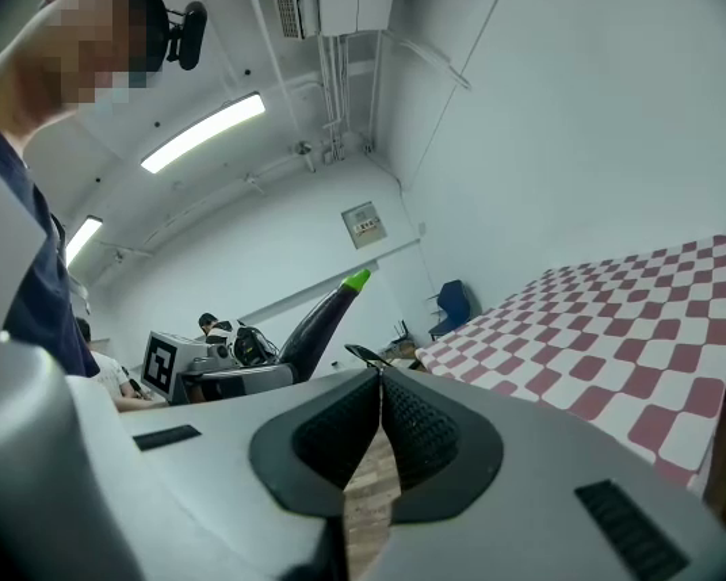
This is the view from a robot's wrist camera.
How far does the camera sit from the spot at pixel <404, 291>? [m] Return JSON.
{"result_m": 2.73}

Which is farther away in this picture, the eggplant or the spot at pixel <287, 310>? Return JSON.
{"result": "spot at pixel <287, 310>"}

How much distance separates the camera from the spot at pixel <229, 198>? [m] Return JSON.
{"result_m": 2.57}

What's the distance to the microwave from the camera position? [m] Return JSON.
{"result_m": null}

